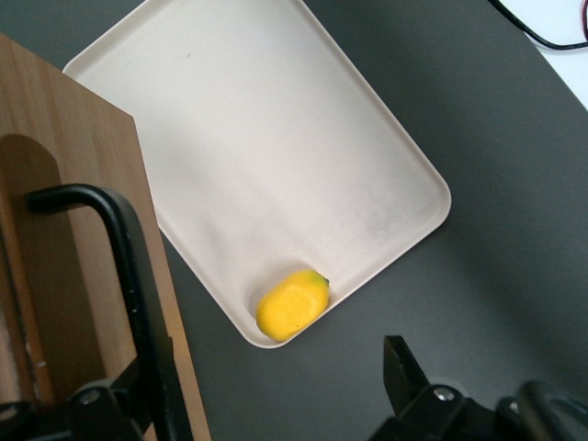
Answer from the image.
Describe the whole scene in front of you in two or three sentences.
A pale, rounded rectangular tray lies on a dark grey surface with a single yellow fruit near one corner. On the left is a wooden panel with a curved black handle, and black mechanical parts show along the bottom edge. A dark cable crosses a white area in the top right corner.
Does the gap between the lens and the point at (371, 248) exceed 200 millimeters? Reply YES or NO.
YES
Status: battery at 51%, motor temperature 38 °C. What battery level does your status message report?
51%
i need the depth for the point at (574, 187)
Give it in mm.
~371 millimeters
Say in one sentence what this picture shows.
A yellow fruit that looks like a lemon or mango sits on a pale tray on a dark grey surface, with a wooden panel and black handle at the left.
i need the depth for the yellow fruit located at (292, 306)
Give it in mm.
~341 millimeters
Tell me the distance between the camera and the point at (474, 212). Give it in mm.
~376 millimeters
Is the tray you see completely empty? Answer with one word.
No
